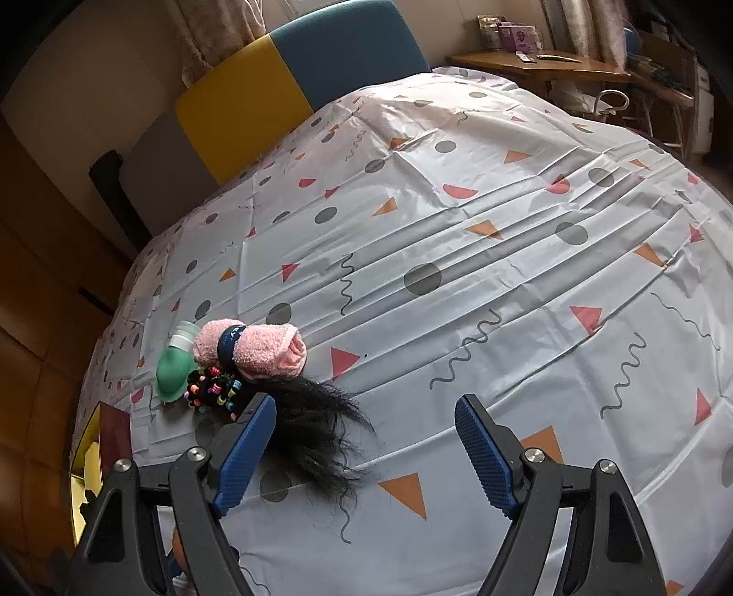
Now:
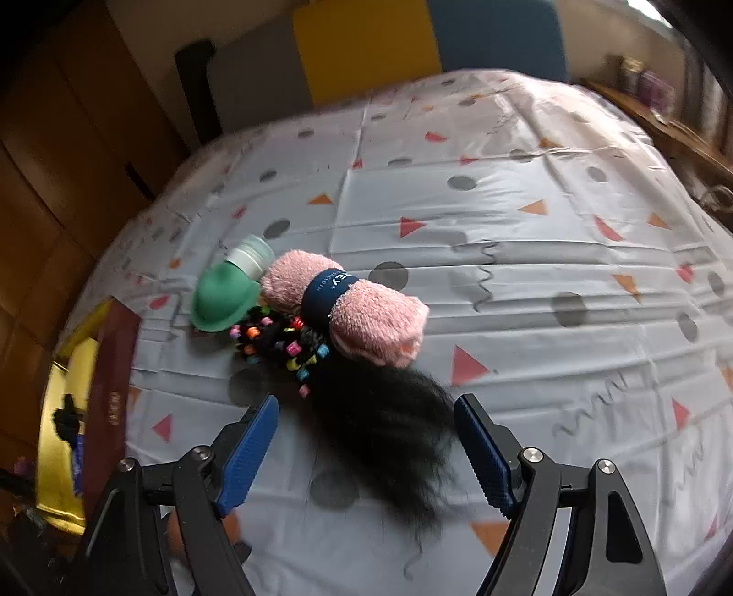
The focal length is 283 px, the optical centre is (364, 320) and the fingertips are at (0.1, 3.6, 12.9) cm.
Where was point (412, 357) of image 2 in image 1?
[298, 368]
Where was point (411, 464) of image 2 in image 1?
[318, 448]
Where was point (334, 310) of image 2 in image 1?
[234, 353]
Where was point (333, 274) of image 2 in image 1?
[231, 329]
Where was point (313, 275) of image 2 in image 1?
[220, 335]
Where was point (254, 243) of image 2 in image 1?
[184, 327]
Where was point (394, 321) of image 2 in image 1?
[269, 346]
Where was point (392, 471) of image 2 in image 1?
[307, 458]
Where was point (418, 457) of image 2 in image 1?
[321, 441]
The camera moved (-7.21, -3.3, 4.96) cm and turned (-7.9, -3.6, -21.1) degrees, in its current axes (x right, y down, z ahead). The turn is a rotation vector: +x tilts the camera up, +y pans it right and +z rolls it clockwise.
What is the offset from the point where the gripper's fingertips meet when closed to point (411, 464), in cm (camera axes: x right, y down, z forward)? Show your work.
In image 1: (318, 448)
Lens distortion: too large to triangulate
Depth ≈ 13.3 cm
Right of the camera ≈ 2.5 cm
Down from the camera ≈ 7.6 cm
From the fingertips = (right, down, depth) - fingertips = (2.5, 7.6, 13.3) - (0.1, 3.6, 12.9) = (2.4, 4.0, 0.4) cm
Would the fingertips close on that exact spot? no
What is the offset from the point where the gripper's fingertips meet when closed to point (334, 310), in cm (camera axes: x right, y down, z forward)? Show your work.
In image 1: (234, 353)
Lens distortion: too large to triangulate
Depth ≈ 16.7 cm
Right of the camera = (x - centre x) * depth / focal length = (334 - 364) * 16.7 / 283 = -1.8 cm
Down from the camera = (y - centre y) * depth / focal length = (310 - 320) * 16.7 / 283 = -0.6 cm
From the fingertips = (right, down, depth) - fingertips = (-1.8, -0.6, 16.7) - (0.1, 3.6, 12.9) = (-1.9, -4.2, 3.8) cm
Would the fingertips close on that exact spot? no
